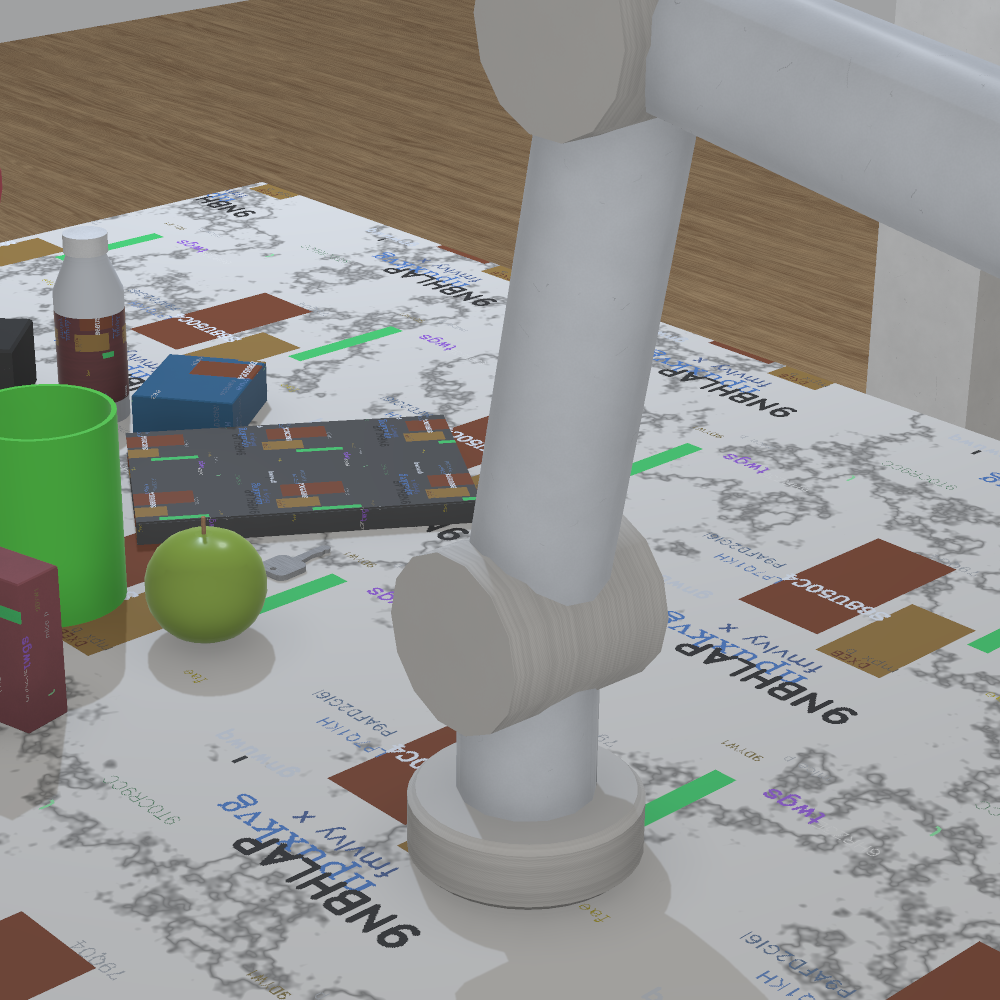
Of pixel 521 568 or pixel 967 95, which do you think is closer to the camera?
pixel 967 95

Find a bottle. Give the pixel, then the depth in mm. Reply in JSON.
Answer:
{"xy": [91, 318], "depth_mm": 1612}

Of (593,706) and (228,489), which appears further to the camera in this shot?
(228,489)

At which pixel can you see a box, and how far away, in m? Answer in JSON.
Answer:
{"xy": [199, 394], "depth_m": 1.617}

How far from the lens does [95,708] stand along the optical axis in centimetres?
128.0

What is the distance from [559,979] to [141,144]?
4793 mm

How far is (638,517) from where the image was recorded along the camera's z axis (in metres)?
1.515

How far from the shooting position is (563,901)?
1107mm

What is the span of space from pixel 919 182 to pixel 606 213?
17.8cm

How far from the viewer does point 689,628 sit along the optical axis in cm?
137.4

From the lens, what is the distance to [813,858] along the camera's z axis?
1.153 meters

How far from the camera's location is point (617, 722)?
4.176 feet

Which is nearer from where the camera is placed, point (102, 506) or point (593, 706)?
point (593, 706)

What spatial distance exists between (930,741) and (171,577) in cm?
41.7

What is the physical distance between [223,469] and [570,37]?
2.213 feet

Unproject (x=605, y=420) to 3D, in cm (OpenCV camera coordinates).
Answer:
(4.5, -3.4, 101.8)

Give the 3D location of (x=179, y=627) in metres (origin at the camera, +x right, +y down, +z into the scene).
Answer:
(-0.176, 0.070, 1.325)

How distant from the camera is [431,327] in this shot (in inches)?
72.15

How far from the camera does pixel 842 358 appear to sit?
4.393 metres
